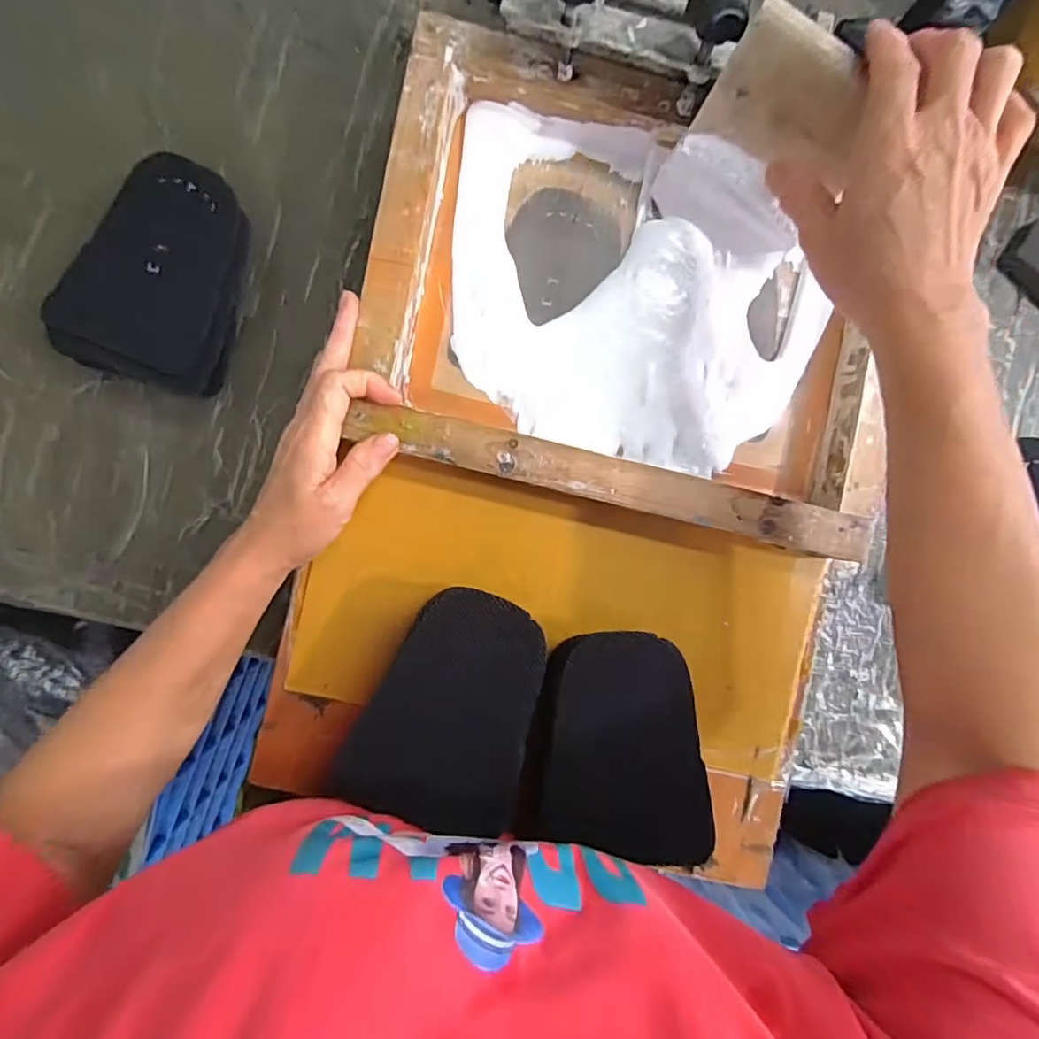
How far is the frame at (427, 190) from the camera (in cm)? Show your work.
Edges: (368, 257), (876, 385)
Actual size ≈ 34.7 cm
Size in the image = √((876 - 368)² + (385 - 257)²) = 524 px
Focal length ≈ 540 px
Depth = focal length · actual size / size in the image = 540 · 34.7 / 524 = 35.8 cm
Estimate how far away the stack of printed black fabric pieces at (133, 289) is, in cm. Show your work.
Edges: (186, 158), (123, 377)
Actual size ≈ 16.2 cm
Size in the image = √((186 - 123)² + (377 - 158)²) = 228 px
Depth = focal length · actual size / size in the image = 540 · 16.2 / 228 = 38.4 cm
